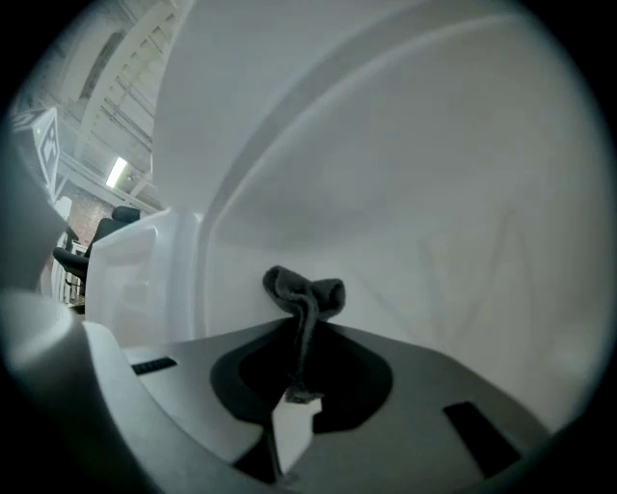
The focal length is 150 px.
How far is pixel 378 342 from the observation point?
61mm

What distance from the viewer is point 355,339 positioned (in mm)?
66

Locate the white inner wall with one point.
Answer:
[414, 192]

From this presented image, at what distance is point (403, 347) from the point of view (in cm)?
5.3

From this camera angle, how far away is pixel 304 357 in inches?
3.27

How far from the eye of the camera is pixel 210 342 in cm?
5.6

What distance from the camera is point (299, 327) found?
9.1cm

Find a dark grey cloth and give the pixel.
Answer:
(307, 293)

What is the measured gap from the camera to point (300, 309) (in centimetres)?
9.5
